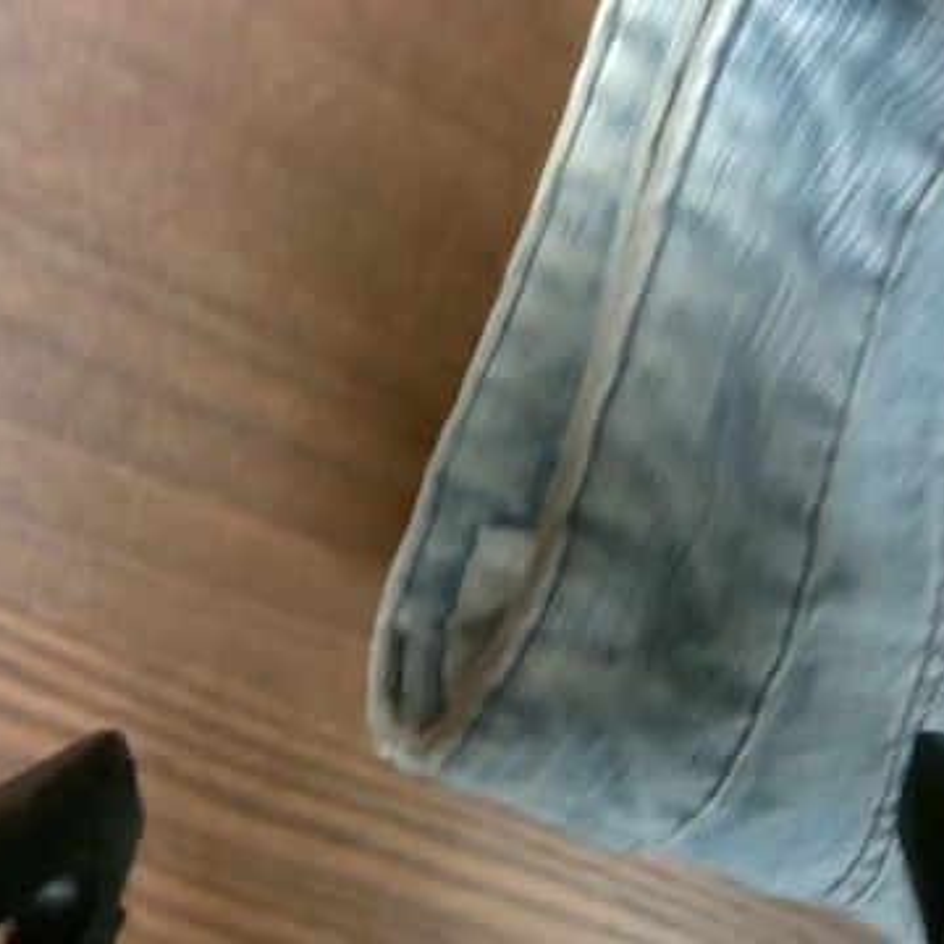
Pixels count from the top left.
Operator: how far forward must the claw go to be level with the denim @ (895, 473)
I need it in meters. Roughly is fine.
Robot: ~0.07 m.
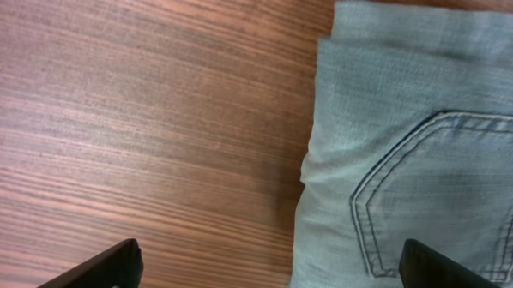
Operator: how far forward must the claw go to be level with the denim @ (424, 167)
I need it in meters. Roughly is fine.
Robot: ~0.09 m.
